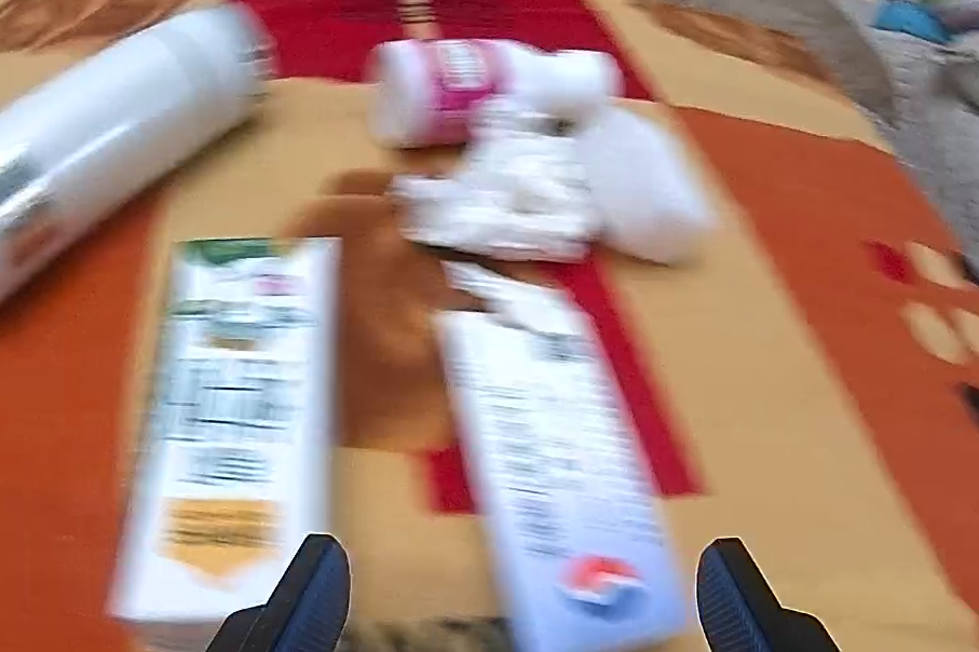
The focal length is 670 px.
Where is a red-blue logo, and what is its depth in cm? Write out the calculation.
Pixel: (603, 583)
Edge pixels: (569, 562), (634, 605)
Apparent span = sqrt((634 - 569)^2 + (605 - 562)^2) = 78 px
Real span ≈ 2.0 cm
Depth = focal length * real span / apparent span = 670 * 2.0 / 78 = 17.2 cm
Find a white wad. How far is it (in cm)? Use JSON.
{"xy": [656, 191], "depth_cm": 23.5}
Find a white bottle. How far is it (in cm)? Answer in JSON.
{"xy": [83, 153], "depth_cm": 19.0}
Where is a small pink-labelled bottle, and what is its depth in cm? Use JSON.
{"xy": [454, 90], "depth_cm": 25.2}
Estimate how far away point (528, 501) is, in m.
0.174
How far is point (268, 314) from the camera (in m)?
0.170
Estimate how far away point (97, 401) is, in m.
0.184
